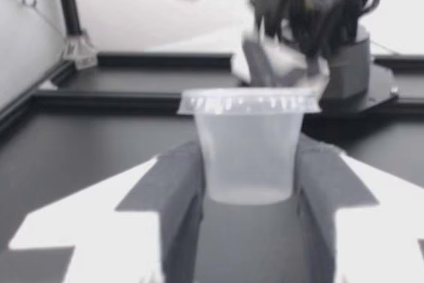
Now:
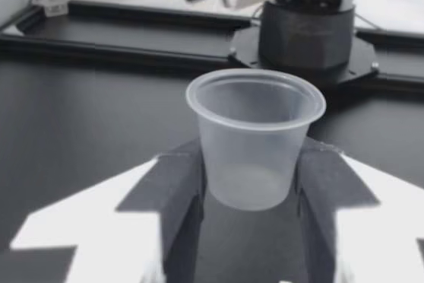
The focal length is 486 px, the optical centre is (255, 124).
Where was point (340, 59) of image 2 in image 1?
[359, 88]
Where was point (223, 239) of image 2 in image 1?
[253, 272]
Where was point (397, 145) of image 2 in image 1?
[421, 168]
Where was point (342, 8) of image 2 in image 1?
[358, 39]
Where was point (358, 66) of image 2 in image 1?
[377, 93]
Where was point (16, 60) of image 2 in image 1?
[51, 113]
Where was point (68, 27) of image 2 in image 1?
[97, 78]
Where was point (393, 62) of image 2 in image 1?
[412, 86]
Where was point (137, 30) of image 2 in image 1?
[163, 75]
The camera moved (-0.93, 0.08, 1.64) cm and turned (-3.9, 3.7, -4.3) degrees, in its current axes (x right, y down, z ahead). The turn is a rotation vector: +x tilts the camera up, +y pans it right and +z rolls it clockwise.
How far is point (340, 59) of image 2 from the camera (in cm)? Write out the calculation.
In image 1: (359, 88)
Lens distortion: small
Without the rotation = (359, 88) rotated by (3.9, -3.7, 4.3) degrees = (331, 62)
Parallax in x = 331 - 340 = -9 px, too small to triangulate
Estimated depth ≈ 61.7 cm
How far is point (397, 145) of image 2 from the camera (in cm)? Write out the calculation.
In image 1: (421, 168)
Lens distortion: small
Without the rotation = (421, 168) rotated by (3.9, -3.7, 4.3) degrees = (384, 145)
Parallax in x = 384 - 397 = -13 px
Pixels from centre = 384 - 255 = 129 px
Depth = (focal length · move right - pixels from centre · move ahead) / parallax = (486 · (-0.93) - 129 · 1.64) / (-13) = (-451.98 - 211.56) / (-13) = -663.54 / (-13) = 51.0 cm
